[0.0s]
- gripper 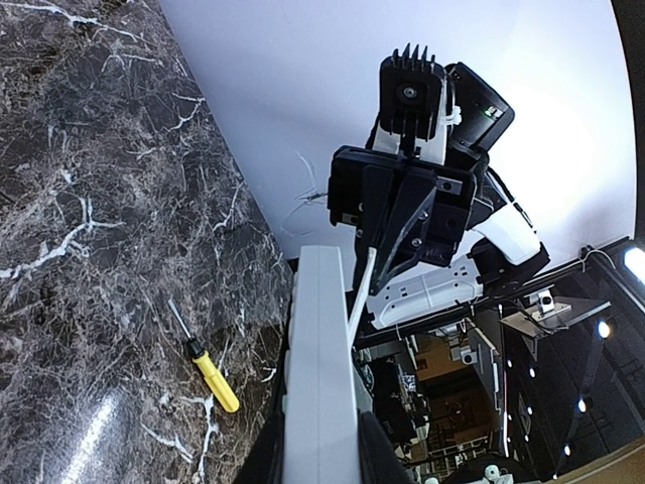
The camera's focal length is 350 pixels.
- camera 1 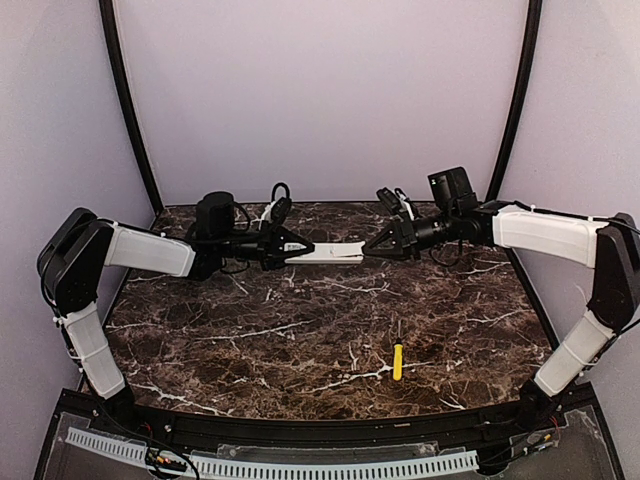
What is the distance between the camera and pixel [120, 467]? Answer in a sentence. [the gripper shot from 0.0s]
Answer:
From the lens, pixel [120, 467] is about 0.197 m away.
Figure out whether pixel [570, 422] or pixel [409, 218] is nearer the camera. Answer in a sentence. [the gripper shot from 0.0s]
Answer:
When pixel [409, 218] and pixel [570, 422] are compared by distance to the camera, the closer is pixel [409, 218].
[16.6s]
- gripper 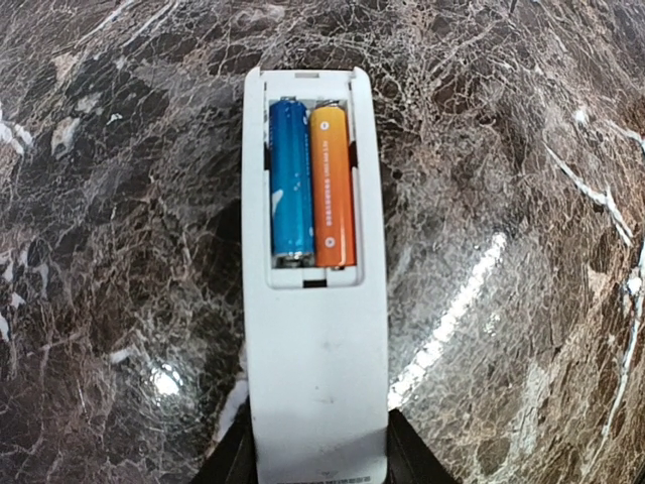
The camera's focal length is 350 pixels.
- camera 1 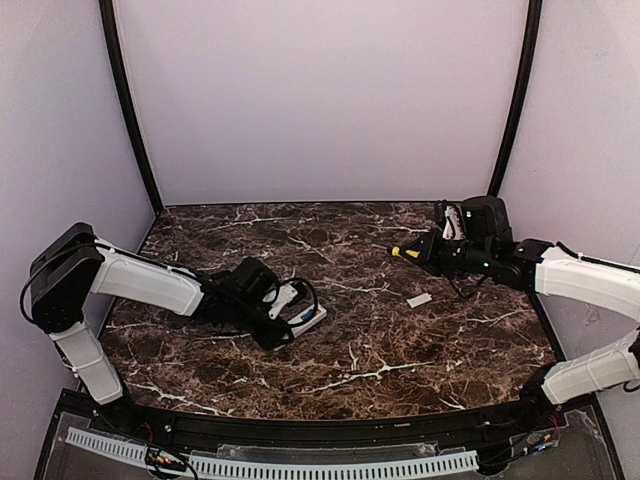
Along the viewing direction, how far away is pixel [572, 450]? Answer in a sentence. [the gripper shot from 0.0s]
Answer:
The distance from the camera to pixel [572, 450] is 3.309 m.
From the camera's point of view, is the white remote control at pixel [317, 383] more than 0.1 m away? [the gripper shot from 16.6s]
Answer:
No
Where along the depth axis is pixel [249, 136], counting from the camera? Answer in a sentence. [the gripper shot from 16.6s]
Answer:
The scene depth at pixel [249, 136] is 0.086 m.
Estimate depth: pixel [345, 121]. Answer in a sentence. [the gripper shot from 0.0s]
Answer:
Seen from the camera, pixel [345, 121] lies at a depth of 0.660 m.
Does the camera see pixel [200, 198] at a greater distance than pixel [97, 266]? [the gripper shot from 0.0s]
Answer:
Yes
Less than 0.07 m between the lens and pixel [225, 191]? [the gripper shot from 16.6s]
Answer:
No
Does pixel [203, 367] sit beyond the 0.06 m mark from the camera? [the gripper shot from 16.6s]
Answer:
Yes
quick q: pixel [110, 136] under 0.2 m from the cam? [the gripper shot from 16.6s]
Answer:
Yes
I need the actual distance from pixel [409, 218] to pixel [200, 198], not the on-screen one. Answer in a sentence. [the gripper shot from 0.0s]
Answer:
A straight line from pixel [409, 218] to pixel [200, 198] would be 0.354 m long.
